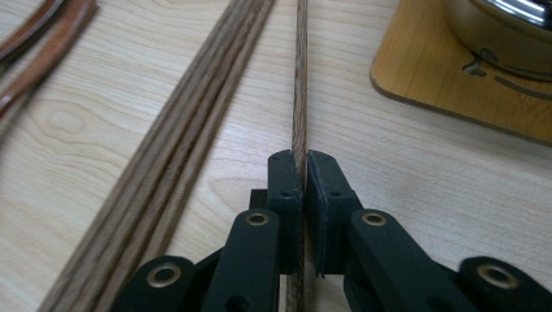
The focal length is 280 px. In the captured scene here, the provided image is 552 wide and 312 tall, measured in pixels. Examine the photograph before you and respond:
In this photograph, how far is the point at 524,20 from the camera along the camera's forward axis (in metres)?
0.08

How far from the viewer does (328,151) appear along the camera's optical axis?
126 millimetres

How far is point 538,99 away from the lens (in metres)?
0.12

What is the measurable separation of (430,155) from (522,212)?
3.8 centimetres

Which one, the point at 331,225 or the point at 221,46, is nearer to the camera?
the point at 331,225

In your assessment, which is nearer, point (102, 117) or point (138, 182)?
point (138, 182)

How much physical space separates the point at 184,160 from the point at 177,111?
0.03 m

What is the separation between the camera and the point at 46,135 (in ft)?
0.50

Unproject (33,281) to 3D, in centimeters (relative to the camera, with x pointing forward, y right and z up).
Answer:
(12.2, -10.5, -5.5)

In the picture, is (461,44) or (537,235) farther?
(461,44)

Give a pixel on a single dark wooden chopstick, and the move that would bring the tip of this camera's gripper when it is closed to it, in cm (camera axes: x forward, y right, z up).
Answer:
(301,78), offset (0.8, 0.2, 4.0)

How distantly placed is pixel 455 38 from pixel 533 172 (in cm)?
6.9

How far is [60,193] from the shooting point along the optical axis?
13.7 centimetres

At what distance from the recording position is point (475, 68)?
0.13 metres

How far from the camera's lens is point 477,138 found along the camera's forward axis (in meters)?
0.12

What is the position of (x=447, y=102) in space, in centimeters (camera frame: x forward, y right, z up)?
(12.3, 7.6, 2.4)

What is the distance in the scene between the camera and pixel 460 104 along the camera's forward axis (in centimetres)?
12.2

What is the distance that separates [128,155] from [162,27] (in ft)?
0.27
